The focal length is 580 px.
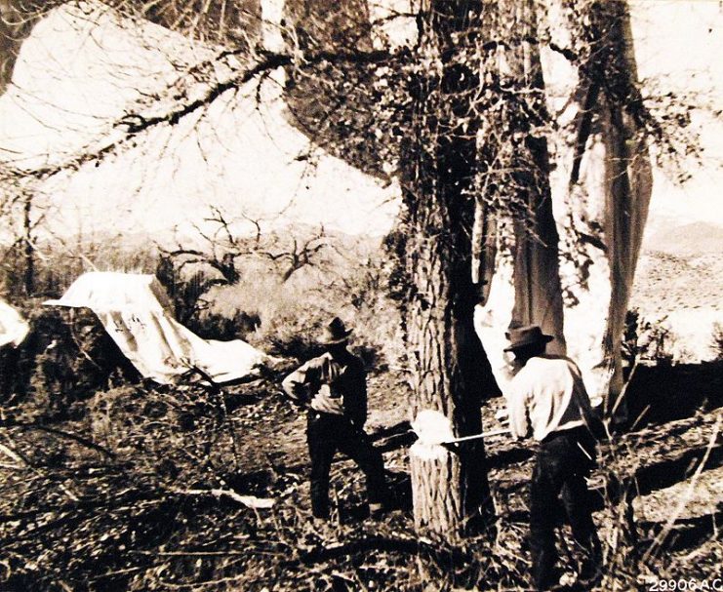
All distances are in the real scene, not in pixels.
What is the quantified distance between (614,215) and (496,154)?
102 inches

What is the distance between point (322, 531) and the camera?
4355 mm

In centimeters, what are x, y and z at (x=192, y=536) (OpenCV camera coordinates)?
(-134, 191, 459)

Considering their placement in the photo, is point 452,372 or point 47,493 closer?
point 452,372

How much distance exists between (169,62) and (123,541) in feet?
12.1

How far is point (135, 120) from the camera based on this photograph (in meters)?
4.05

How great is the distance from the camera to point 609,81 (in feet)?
15.5

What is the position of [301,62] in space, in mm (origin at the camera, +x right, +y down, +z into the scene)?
(-398, -1534, 3820)

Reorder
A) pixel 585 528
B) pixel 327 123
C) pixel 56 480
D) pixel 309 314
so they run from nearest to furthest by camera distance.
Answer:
pixel 585 528, pixel 327 123, pixel 56 480, pixel 309 314

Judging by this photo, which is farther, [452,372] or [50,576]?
[50,576]

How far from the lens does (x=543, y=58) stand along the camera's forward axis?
17.6 ft

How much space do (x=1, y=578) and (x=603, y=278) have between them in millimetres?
5791

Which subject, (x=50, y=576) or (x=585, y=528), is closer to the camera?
(x=585, y=528)

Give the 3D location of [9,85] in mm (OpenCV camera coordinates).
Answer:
(-2893, -1731, 4770)

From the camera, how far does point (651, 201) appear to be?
245 inches

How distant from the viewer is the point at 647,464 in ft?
17.2

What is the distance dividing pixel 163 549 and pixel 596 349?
434cm

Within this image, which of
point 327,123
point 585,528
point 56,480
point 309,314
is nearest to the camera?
point 585,528

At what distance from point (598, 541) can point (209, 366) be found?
225 inches

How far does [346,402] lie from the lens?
446 centimetres

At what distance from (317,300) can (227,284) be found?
1566mm

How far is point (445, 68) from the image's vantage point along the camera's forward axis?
3525mm

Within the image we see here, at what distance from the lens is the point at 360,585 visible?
11.0ft
